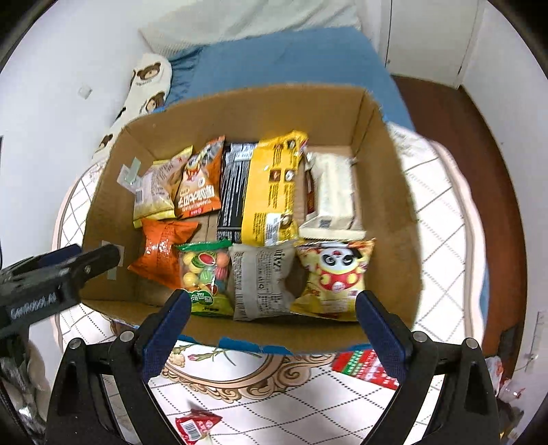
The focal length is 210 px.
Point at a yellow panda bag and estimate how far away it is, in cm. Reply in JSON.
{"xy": [335, 265], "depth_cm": 18.8}
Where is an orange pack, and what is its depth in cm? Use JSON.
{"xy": [197, 196], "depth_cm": 25.7}
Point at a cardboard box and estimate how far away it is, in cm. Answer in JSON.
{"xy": [341, 116], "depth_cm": 22.5}
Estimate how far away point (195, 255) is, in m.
0.232
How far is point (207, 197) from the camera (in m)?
0.249
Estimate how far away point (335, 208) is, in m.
0.217
